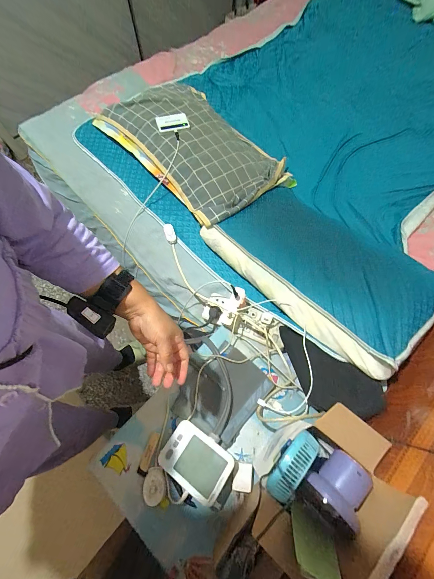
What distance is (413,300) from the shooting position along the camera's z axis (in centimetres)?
65.9

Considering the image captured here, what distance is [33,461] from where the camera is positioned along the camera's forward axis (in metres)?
0.458

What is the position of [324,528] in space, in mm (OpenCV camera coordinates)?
(147, 328, 356)

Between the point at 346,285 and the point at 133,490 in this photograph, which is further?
the point at 346,285

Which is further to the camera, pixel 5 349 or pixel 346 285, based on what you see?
pixel 346 285

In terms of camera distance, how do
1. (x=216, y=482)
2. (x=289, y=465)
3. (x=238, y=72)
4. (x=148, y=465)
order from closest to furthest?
1. (x=289, y=465)
2. (x=216, y=482)
3. (x=148, y=465)
4. (x=238, y=72)

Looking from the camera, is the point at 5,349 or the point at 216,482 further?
the point at 216,482

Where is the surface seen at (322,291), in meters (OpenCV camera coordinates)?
(0.326, 0.005, 0.797)

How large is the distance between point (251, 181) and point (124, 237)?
17.46 inches

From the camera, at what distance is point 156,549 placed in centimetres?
49.7

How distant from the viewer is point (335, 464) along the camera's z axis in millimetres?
387

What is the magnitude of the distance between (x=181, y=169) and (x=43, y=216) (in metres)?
0.554

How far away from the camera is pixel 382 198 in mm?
896

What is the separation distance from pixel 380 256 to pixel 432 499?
625 mm

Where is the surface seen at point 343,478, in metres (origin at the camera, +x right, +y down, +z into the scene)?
(0.181, 0.270, 0.370)

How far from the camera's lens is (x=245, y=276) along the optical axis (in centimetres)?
71.7

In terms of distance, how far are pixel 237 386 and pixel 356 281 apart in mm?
475

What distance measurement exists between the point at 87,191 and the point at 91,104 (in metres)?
0.349

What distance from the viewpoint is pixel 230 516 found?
1.640ft

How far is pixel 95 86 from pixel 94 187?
51.7 cm

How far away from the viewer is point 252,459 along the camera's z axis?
1.782ft

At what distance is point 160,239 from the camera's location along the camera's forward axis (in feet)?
2.599

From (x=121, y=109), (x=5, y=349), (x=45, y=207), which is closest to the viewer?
(x=5, y=349)
